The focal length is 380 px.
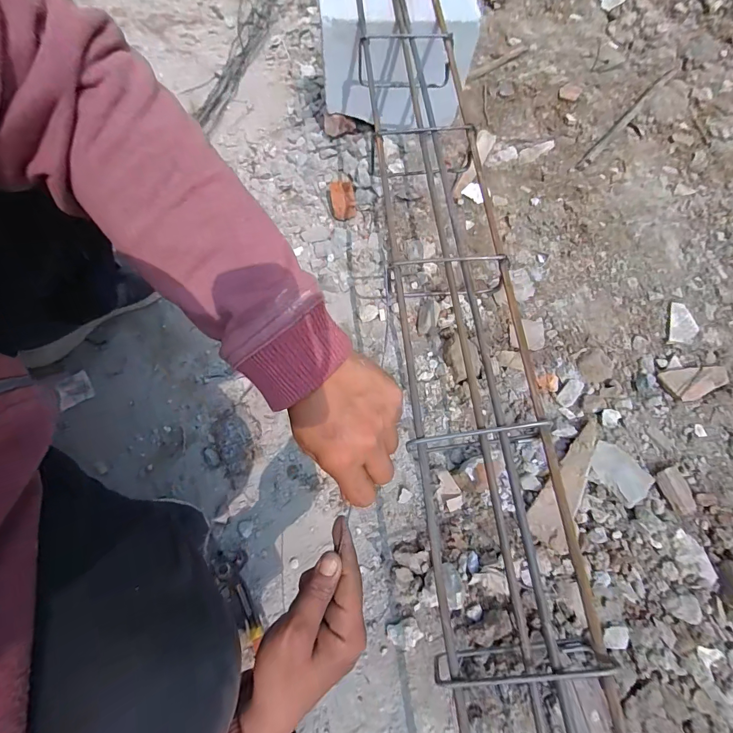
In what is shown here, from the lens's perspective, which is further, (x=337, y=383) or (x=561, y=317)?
(x=561, y=317)

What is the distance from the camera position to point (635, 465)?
0.508 metres

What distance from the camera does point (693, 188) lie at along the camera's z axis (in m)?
0.710

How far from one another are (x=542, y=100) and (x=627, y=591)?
934 mm

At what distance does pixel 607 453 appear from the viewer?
513 millimetres

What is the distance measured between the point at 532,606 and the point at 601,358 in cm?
36.8

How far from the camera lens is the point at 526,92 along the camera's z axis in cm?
82.4

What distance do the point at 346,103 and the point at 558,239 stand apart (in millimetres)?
473

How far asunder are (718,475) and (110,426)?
858mm

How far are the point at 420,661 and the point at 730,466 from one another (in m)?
0.495

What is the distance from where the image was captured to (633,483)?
49.6 centimetres

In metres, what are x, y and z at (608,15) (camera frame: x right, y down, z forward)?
(0.627, -0.908, 0.954)

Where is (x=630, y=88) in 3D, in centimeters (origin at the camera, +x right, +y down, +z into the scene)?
(58.8, -61.8, 81.9)

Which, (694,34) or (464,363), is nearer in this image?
(464,363)

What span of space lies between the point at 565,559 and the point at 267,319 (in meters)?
0.472

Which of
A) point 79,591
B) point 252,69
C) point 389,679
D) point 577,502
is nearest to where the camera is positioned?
point 79,591

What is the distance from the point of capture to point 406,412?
21.25 inches

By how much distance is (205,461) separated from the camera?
0.526 m

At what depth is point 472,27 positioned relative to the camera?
618 millimetres

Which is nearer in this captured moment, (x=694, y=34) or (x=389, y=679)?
(x=389, y=679)

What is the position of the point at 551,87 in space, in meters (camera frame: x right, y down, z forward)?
(0.414, -0.621, 0.826)

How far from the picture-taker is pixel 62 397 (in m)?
0.561

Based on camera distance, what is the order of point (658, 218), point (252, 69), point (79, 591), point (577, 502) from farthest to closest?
1. point (252, 69)
2. point (658, 218)
3. point (577, 502)
4. point (79, 591)
